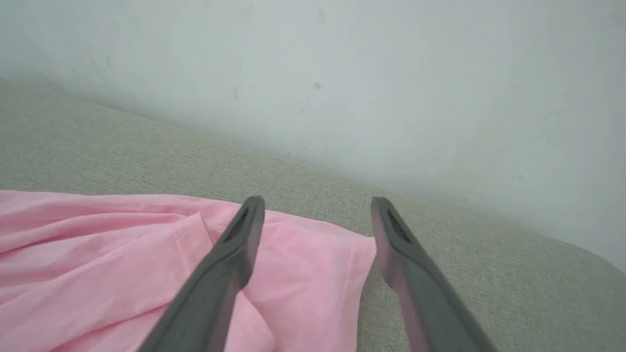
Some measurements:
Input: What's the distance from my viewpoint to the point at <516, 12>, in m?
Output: About 0.273 m from the camera.
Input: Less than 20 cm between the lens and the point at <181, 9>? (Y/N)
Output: N
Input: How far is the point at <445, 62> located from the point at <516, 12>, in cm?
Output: Best guess: 7.6 cm.
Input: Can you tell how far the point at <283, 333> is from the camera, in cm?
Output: Estimated at 16.6 cm.
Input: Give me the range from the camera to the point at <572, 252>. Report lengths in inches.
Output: About 10.0 in.
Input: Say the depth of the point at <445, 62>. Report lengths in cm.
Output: I'd estimate 32.0 cm.
